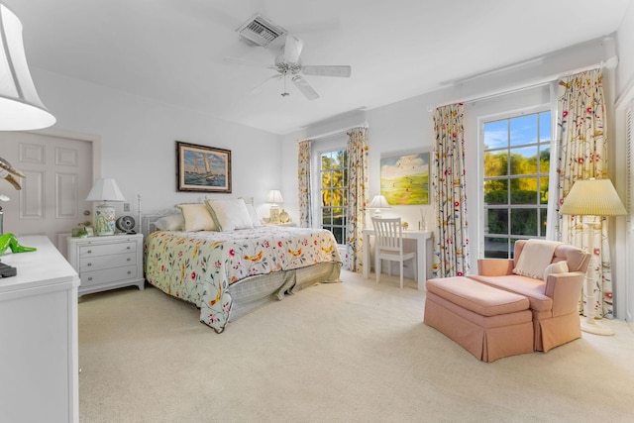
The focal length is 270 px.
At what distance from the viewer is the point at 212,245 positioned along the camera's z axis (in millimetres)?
2592

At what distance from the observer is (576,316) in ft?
7.00

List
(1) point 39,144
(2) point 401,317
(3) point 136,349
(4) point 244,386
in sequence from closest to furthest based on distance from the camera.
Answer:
(4) point 244,386 < (3) point 136,349 < (2) point 401,317 < (1) point 39,144

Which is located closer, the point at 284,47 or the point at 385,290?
the point at 284,47

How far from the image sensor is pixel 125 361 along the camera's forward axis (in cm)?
188

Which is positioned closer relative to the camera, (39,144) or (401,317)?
(401,317)

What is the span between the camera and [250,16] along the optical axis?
2.20m

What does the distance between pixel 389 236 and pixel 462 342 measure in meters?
1.73

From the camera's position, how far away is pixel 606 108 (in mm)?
2531

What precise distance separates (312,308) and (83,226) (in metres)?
2.85

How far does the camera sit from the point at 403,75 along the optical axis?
3.23 m

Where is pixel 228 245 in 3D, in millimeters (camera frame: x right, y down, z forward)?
(-831, 316, 2557)

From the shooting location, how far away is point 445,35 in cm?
244

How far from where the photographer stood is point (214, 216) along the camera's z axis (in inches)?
152

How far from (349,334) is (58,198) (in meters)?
3.66

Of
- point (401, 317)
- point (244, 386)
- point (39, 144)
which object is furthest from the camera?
point (39, 144)

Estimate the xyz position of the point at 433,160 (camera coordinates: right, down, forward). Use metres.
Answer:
(1.57, -0.68, 3.67)

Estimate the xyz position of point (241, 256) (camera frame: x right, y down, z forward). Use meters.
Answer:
(-0.74, 0.43, 2.65)

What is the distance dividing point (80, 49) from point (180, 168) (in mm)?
1786

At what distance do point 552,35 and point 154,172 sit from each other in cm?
481

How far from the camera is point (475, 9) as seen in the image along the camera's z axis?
6.96 ft

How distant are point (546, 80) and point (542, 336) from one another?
2.46 metres

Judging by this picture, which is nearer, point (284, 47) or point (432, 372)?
point (432, 372)
